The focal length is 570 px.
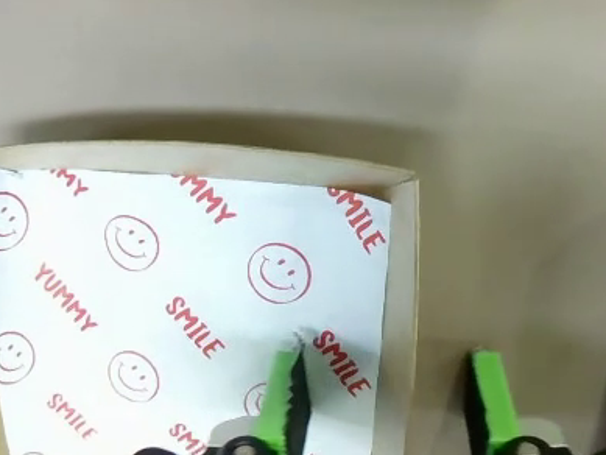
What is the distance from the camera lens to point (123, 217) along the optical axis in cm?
15.7

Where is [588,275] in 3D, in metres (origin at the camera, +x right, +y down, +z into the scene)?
(0.075, 0.013, 0.136)

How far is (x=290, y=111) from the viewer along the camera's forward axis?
0.465ft

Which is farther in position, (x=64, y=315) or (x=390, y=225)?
(x=64, y=315)

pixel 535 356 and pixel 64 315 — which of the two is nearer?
pixel 535 356

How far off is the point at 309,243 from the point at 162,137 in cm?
5.0

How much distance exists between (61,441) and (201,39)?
14.3 centimetres

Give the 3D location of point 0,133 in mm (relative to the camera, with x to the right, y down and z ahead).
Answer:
(-97, -29, 161)

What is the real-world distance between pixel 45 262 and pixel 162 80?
6.9 cm

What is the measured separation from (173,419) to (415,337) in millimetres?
84

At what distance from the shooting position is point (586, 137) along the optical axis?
0.13m

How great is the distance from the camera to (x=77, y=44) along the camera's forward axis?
149mm

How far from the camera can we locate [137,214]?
0.510 ft

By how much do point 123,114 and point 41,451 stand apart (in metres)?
0.12

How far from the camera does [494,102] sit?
13.1 cm

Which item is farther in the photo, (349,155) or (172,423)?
(172,423)

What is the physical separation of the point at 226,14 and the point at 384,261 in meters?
0.08

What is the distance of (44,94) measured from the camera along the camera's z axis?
15.5 cm

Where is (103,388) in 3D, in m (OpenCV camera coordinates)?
(-0.067, 0.052, 0.174)

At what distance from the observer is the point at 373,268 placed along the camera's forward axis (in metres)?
0.15

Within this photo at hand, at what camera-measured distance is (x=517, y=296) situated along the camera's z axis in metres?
0.14
